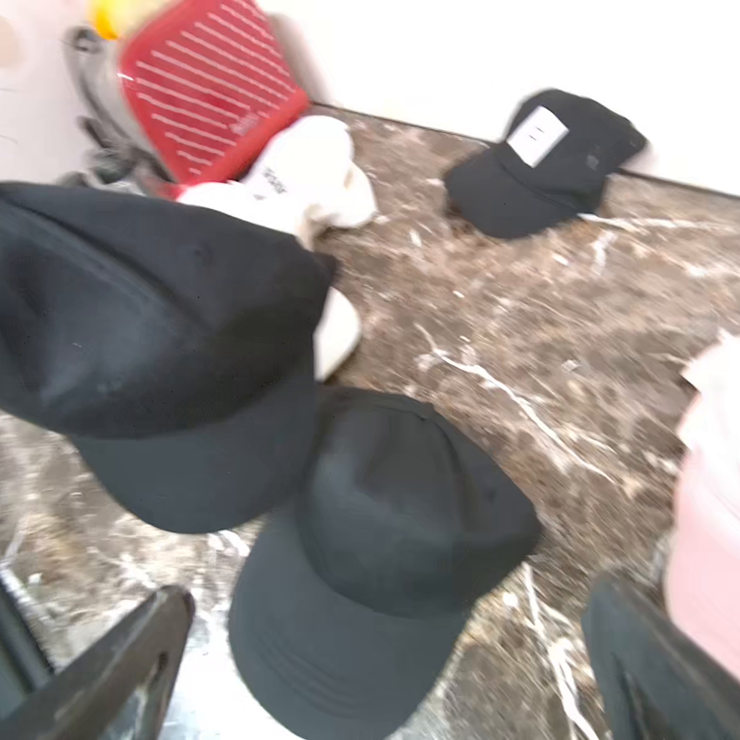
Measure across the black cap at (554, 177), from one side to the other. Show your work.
Real span ≈ 13.4 cm
Opposite edges: (509, 128), (586, 212)
Apparent span = sqrt((586 - 509)^2 + (212 - 128)^2) = 114 px
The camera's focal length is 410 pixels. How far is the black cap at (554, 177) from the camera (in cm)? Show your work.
Depth = focal length * real span / apparent span = 410 * 13.4 / 114 = 48.2 cm
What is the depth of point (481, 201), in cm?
48.8
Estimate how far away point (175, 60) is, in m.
0.531
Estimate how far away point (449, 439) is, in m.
0.299
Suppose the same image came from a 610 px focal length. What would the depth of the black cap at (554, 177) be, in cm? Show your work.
Depth = focal length * real span / apparent span = 610 * 13.4 / 114 = 71.7 cm
